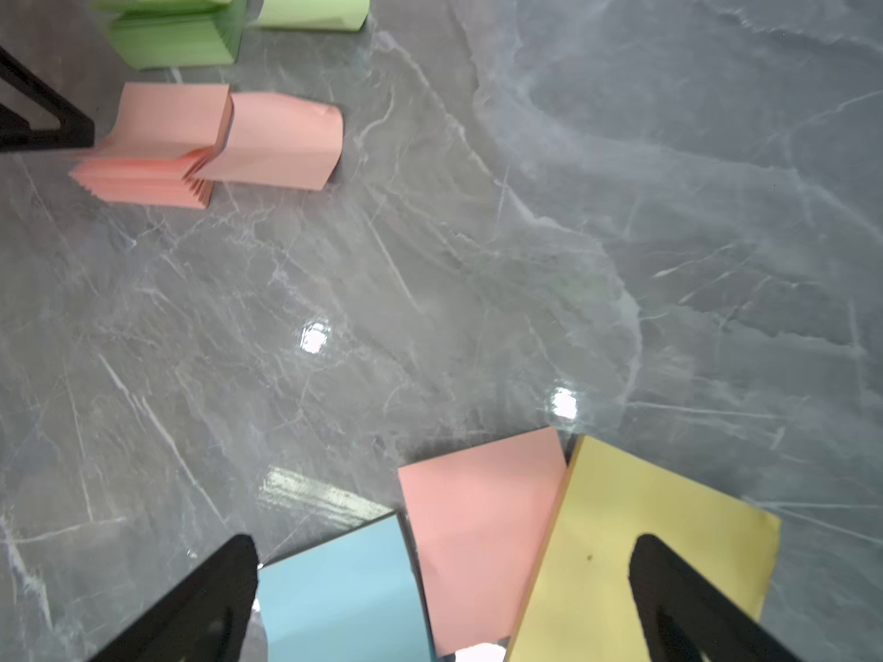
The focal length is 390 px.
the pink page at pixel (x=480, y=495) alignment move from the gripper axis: 16 millimeters to the right, then 55 millimeters down.
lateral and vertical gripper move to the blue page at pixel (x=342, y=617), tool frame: 48 millimeters to the left, then 101 millimeters down.
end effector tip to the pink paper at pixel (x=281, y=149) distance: 234 millimeters.
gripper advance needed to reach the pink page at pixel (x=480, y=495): 68 millimeters.
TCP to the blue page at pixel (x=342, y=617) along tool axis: 43 millimeters.
